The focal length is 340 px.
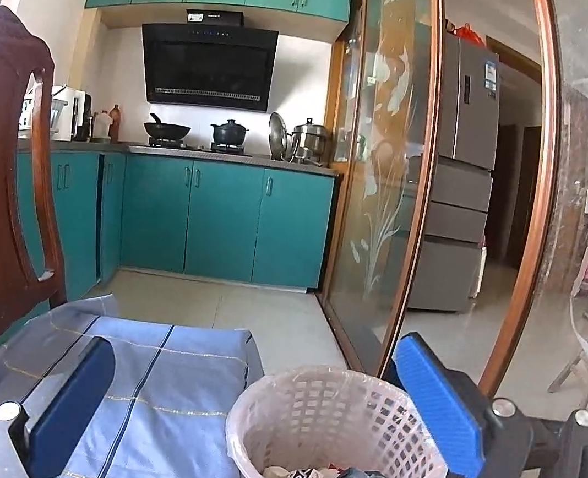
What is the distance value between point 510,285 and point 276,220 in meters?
2.857

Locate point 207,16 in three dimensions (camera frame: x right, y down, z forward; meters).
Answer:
(-0.540, -1.506, 1.878)

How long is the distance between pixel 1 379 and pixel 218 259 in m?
1.690

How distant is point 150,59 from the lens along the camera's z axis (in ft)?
6.353

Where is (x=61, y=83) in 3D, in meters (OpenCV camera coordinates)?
(-1.476, -1.024, 1.644)

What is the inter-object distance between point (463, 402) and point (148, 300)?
179.8 centimetres

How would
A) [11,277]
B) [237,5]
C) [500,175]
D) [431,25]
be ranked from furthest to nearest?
[500,175]
[237,5]
[431,25]
[11,277]

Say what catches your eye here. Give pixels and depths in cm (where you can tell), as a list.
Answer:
- pot [230, 131]: 209.0 cm
- glass sliding door [390, 170]
- black hood [211, 66]: 203.2 cm
- wok [167, 129]: 195.8 cm
- fridge [464, 170]: 191.6 cm
- lined white basket [335, 457]: 48.1 cm

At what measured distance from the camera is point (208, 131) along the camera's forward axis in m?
2.275

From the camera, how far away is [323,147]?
232.2 centimetres

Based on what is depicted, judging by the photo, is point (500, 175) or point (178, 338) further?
point (500, 175)

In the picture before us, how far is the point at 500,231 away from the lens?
424.9 cm

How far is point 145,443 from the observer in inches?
13.01

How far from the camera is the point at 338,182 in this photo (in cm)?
205.1

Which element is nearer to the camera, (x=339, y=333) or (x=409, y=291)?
(x=409, y=291)

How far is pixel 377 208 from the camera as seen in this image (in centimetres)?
137.6

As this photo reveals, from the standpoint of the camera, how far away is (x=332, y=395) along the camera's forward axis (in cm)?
48.6

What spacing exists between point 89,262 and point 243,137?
124.4 cm
